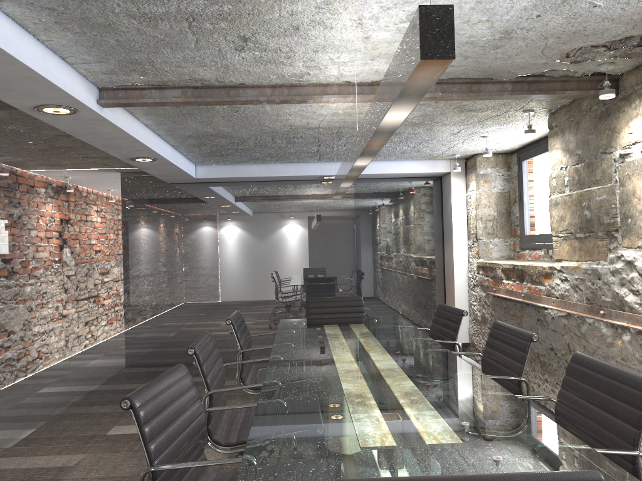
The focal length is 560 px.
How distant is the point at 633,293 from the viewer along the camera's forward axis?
9.76ft

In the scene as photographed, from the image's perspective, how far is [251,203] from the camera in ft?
20.4

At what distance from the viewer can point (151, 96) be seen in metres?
3.04

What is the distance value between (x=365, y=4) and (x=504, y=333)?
1.68 metres

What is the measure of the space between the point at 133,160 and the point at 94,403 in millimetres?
2055

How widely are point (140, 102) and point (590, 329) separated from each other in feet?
9.71

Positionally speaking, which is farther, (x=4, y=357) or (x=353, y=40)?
(x=4, y=357)

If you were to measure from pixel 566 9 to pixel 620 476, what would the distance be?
1718 mm

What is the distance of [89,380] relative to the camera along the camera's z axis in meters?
5.10

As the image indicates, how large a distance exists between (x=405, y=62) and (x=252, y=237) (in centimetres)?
505

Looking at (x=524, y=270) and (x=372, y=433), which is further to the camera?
(x=524, y=270)

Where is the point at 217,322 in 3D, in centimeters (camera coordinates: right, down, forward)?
(-115, 91, 620)

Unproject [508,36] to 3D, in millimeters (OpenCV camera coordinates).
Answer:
(824, -896, 2440)

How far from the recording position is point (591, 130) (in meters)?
3.37

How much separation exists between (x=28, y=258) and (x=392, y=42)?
121 inches

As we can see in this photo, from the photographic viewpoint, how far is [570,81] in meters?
3.12

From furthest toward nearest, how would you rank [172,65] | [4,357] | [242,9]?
1. [4,357]
2. [172,65]
3. [242,9]

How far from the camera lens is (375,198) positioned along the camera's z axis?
6.25 m

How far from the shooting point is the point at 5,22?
2061mm

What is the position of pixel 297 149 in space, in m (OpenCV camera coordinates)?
(-0.21, -0.83, 5.08)

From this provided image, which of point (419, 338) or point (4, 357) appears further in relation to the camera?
point (4, 357)

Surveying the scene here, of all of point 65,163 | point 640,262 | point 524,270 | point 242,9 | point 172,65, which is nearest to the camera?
point 242,9

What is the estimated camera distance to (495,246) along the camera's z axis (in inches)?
220
